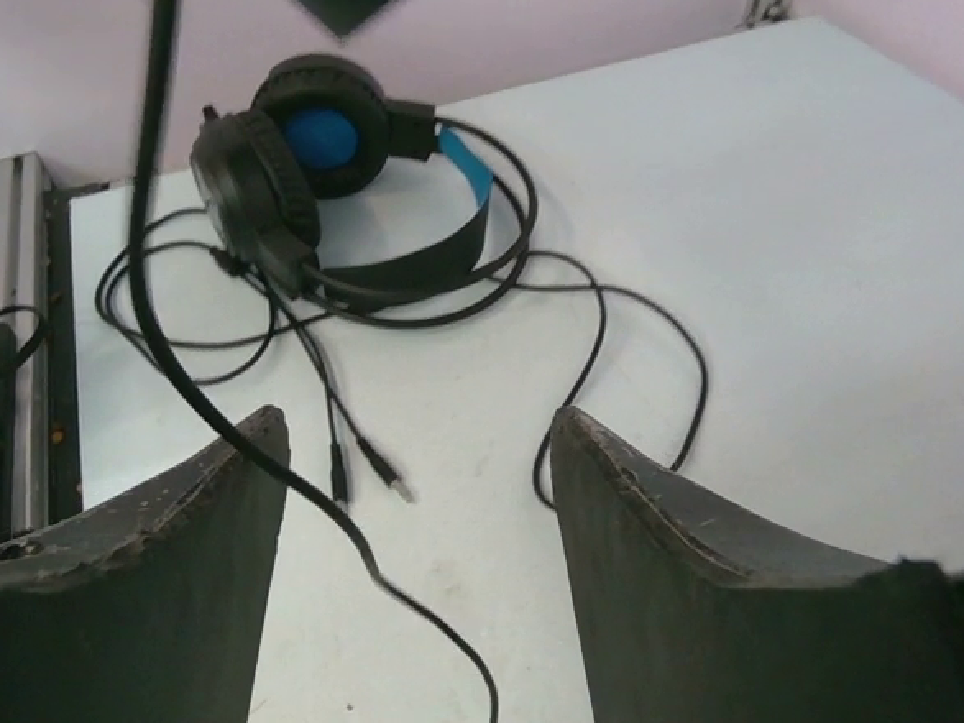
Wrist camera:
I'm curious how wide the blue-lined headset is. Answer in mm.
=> 190
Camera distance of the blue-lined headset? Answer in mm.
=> 477
